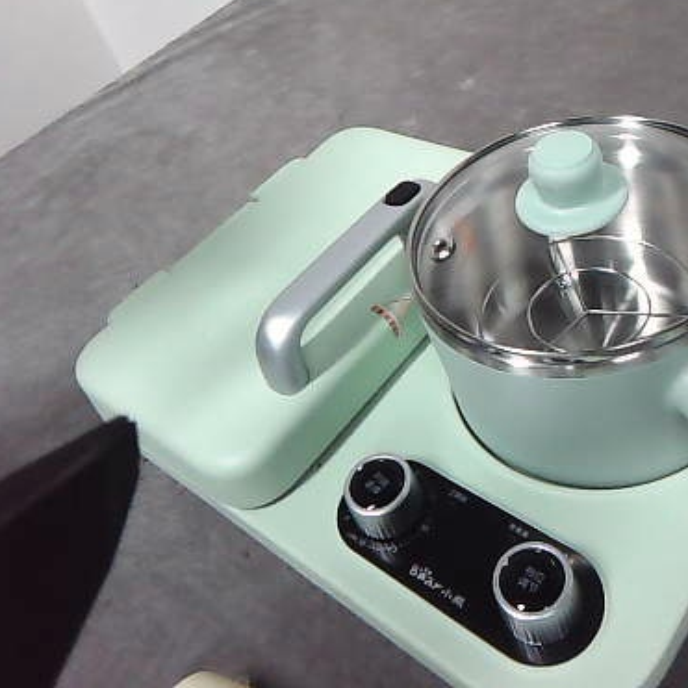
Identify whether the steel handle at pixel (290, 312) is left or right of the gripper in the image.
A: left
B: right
A: left
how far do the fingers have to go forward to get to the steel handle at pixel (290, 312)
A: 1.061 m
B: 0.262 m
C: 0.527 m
B: 0.262 m
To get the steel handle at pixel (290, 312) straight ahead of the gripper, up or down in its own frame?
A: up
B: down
B: down
